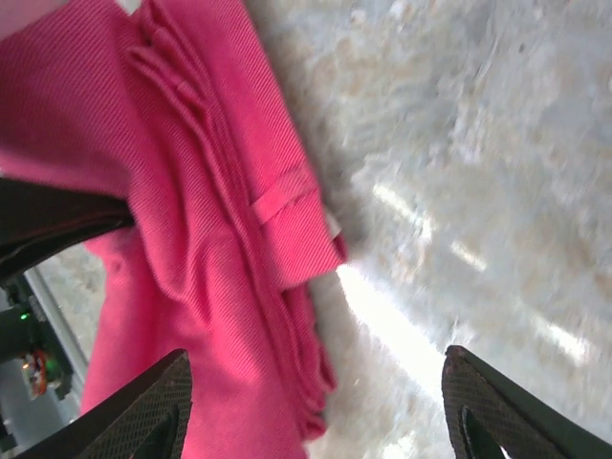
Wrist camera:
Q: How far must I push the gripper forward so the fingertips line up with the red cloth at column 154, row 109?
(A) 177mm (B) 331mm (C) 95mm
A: C
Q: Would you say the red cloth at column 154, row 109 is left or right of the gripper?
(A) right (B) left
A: B
